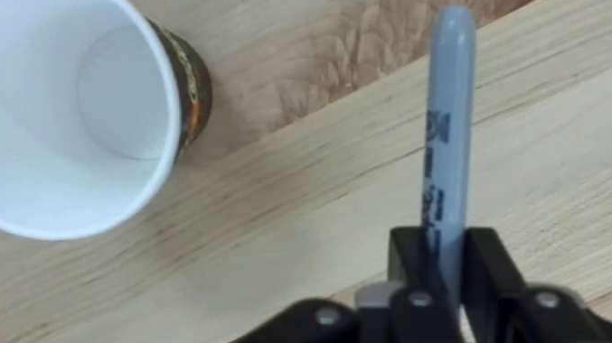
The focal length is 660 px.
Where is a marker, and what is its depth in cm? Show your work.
Pixel: (454, 32)
Edge pixels: (424, 159), (468, 161)
Apparent span = sqrt((468 - 424)^2 + (161 - 159)^2) = 44 px
Physical span: about 1.1 cm
Depth = focal length * physical span / apparent span = 660 * 1.1 / 44 = 16.5 cm
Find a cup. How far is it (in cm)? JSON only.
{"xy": [60, 89], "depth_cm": 29.2}
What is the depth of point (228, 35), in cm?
31.0
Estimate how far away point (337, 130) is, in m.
0.32
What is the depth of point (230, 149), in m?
0.32
